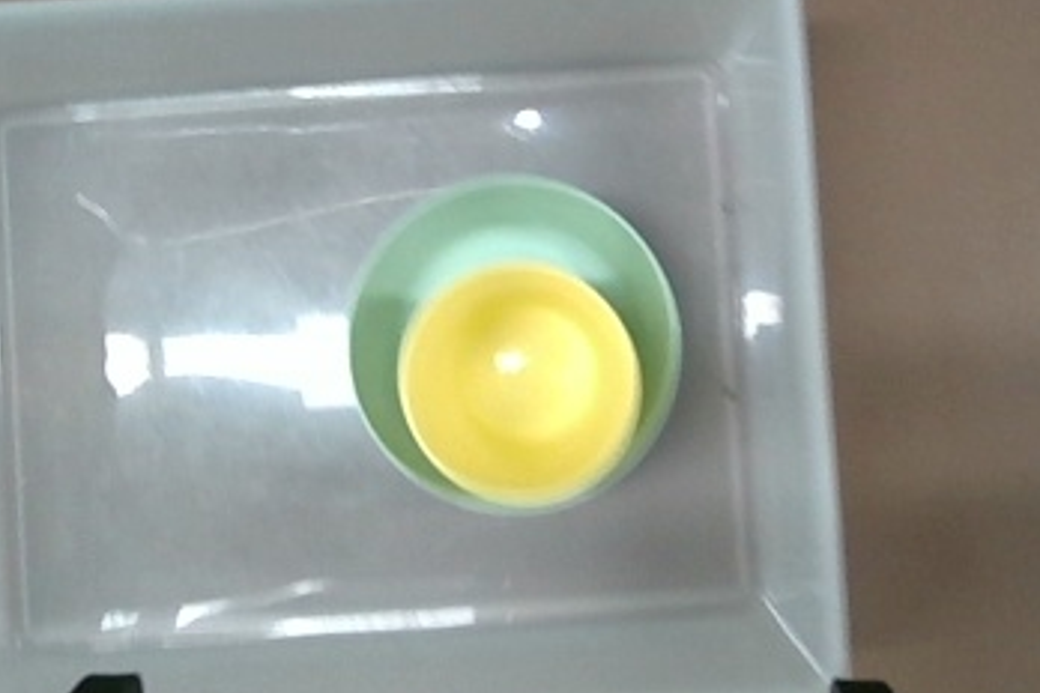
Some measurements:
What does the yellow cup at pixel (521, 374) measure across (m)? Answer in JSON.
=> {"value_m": 0.074}
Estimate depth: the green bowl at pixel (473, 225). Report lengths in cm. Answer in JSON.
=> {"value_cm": 43.5}
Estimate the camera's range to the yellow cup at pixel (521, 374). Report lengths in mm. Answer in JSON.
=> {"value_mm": 384}
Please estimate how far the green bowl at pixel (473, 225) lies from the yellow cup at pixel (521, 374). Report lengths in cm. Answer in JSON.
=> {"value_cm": 7.6}
